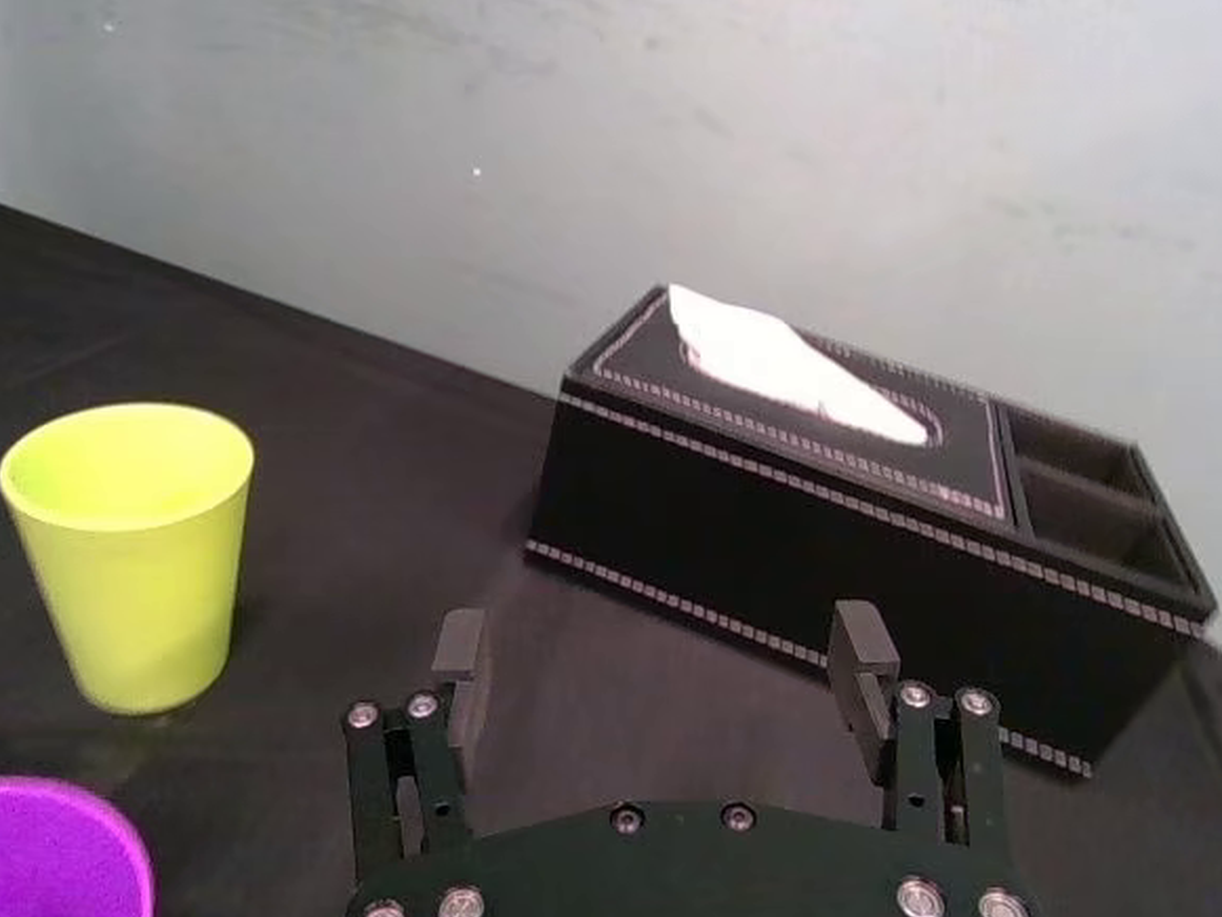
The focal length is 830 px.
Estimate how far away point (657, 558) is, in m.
0.335
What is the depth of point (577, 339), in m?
0.761
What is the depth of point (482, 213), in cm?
73.9
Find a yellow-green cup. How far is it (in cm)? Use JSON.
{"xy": [129, 554], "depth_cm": 21.8}
